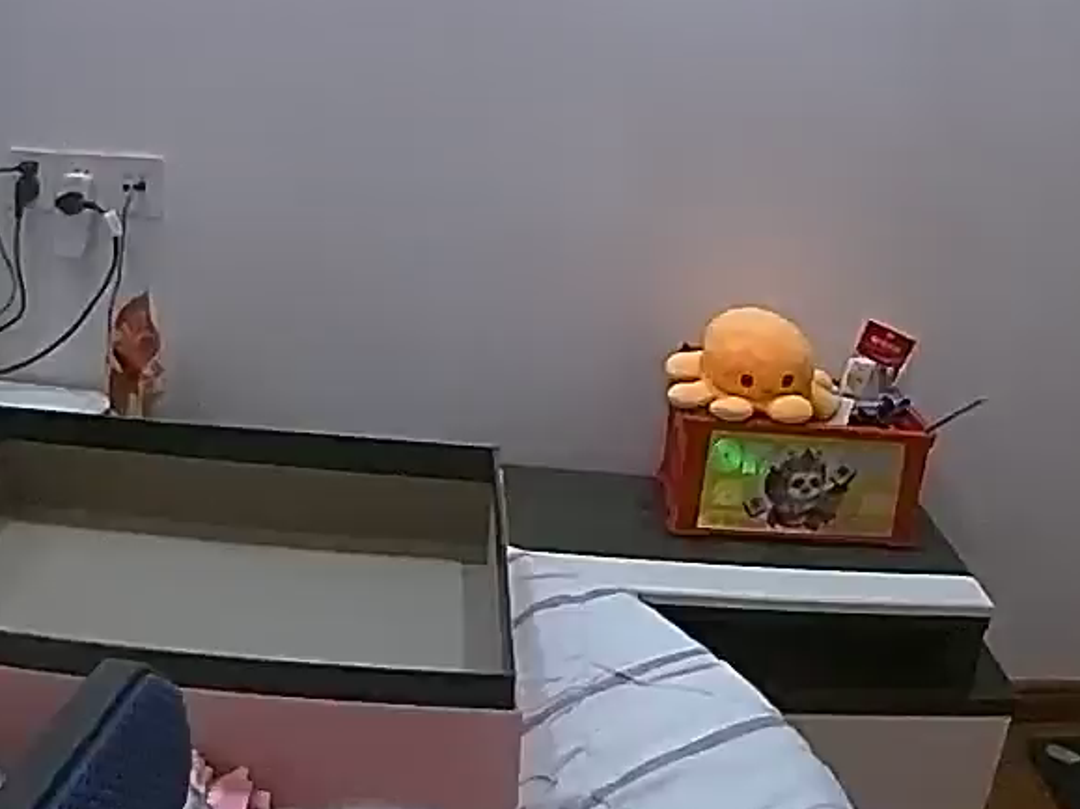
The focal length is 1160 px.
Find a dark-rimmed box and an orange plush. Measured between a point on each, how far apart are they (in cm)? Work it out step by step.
Dark-rimmed box: pixel (314, 591), depth ≈ 51.7 cm
Orange plush: pixel (750, 364), depth ≈ 138.0 cm
Offset across the image ≈ 28.8 cm
Depth offset = 138.0 − 51.7 = 86.3 cm
Straight-line distance = √(offset across the image² + depth offset²) = √(28.8² + 86.3²) = 91.0 cm
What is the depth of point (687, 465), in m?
1.40
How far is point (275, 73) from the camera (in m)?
1.43
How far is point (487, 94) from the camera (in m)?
1.47
